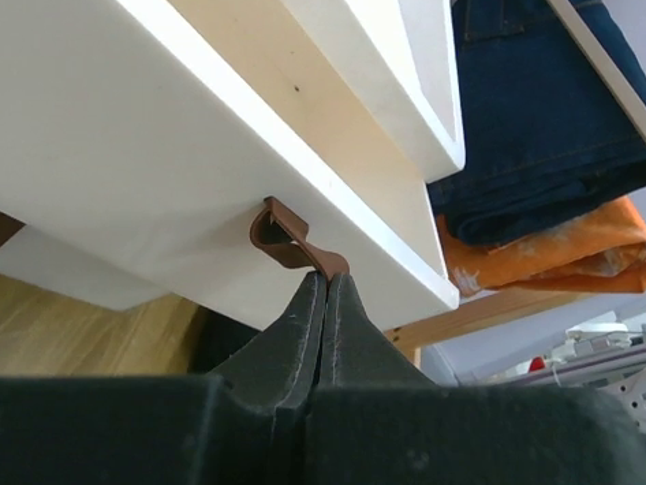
What's the camera's distance to the surface at (176, 159) in cm?
13.5
What's the camera's distance to the surface at (97, 196) in cm?
14.5
What's the camera's distance to the surface at (511, 257) in cm?
53.2
What's the camera's distance to the surface at (348, 246) in cm?
18.1
What's the camera's distance to the surface at (58, 312) in cm?
33.5
What's the camera's distance to the surface at (475, 157) in cm?
51.9
Need depth of the surface at (553, 339) from the camera. Use cm.
102.3
What distance separates the surface at (553, 339) from the surface at (475, 157) in cm?
64.5
